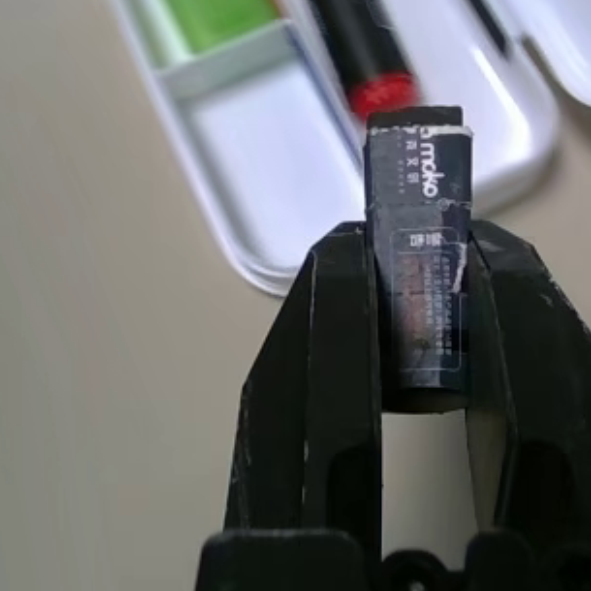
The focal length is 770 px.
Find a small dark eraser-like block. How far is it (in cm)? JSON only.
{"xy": [419, 148], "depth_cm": 11.7}
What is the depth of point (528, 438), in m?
0.080
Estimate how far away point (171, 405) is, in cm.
17.4
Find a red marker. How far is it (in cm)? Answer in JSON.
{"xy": [351, 16], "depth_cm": 18.9}
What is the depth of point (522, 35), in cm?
19.4
